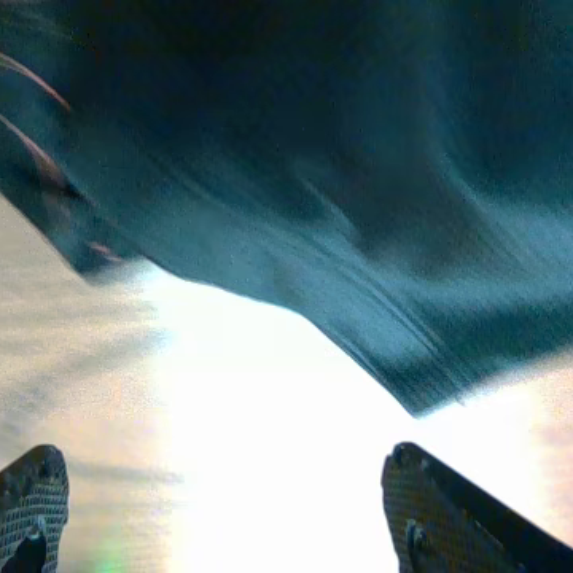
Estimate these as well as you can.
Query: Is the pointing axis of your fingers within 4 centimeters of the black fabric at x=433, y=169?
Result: No
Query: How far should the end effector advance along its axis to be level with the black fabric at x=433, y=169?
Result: 5 centimeters
